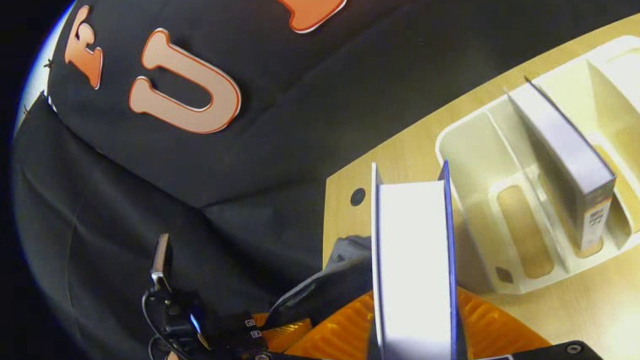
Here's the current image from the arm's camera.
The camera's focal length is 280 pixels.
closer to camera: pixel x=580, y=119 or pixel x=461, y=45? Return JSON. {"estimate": "pixel x=580, y=119"}
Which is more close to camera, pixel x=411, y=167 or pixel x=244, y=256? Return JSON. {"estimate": "pixel x=411, y=167"}
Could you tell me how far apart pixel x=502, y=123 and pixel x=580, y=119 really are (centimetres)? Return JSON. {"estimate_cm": 14.5}
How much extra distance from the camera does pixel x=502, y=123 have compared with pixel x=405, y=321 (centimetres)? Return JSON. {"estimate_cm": 18.4}
